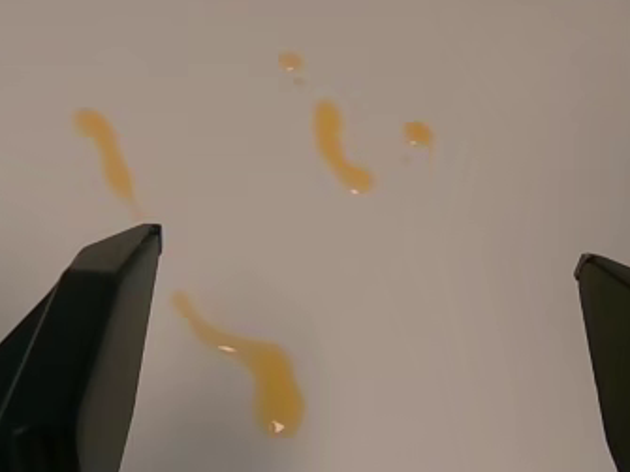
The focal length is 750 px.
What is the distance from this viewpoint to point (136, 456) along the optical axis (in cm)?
20.2

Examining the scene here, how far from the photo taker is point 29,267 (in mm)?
219

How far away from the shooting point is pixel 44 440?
0.08 metres

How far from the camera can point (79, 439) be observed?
0.08 m

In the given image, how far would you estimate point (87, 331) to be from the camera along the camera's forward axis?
0.288ft

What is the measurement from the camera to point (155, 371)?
21.6 centimetres

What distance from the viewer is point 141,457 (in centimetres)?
20.2

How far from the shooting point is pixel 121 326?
0.10 metres
